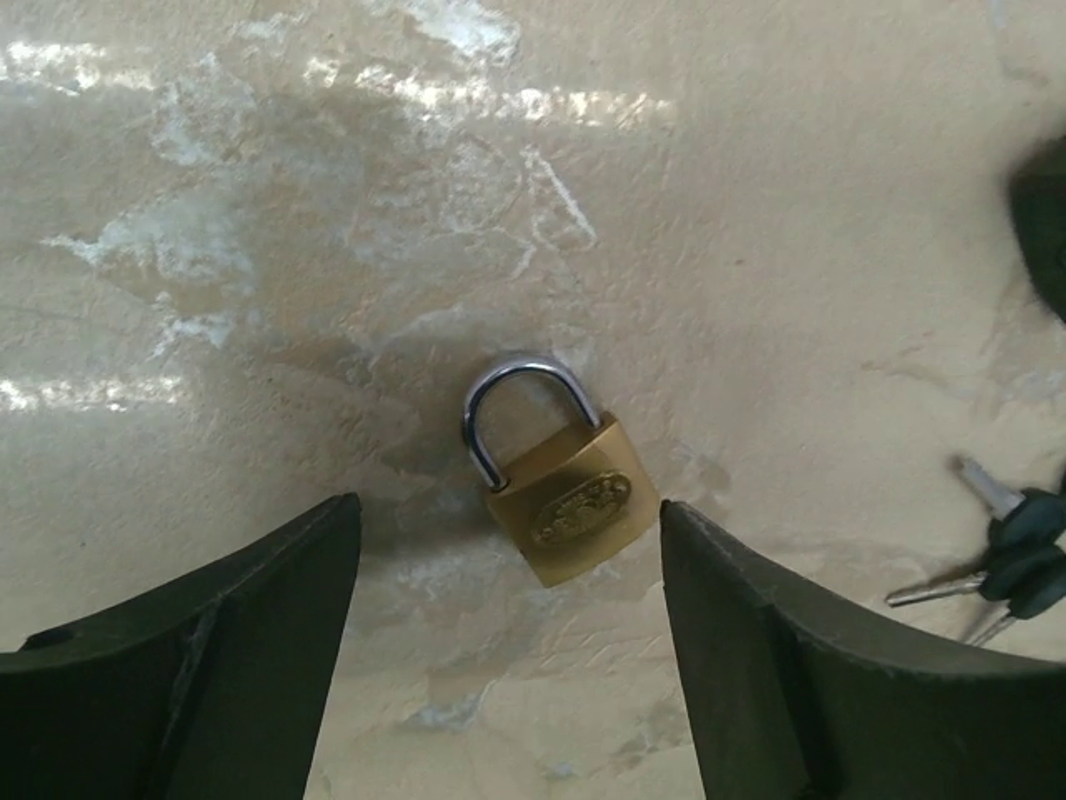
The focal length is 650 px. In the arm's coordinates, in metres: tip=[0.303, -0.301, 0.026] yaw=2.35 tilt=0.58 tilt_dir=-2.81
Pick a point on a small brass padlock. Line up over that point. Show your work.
Small brass padlock: pixel (563, 494)
Where the gripper would land: (504, 505)
Offset right in the image ≈ 0.013 m
Offset up in the image ≈ 0.002 m
Image right, in the arm's axes = (cos(yaw), sin(yaw)) = (cos(2.35), sin(2.35)) = (-0.703, 0.711)
Image up, in the arm's axes = (-sin(yaw), cos(yaw)) = (-0.711, -0.703)
Move = offset right × image right + offset up × image up = 0.013 × (-0.703, 0.711) + 0.002 × (-0.711, -0.703) = (-0.011, 0.008) m
Goal = tip + move = (0.303, -0.301) + (-0.011, 0.008) = (0.292, -0.293) m
Length of the move = √((-0.011)² + 0.008²) = 0.014 m
Lined up already (within 0.02 m)? 0.014 < 0.02, so yes
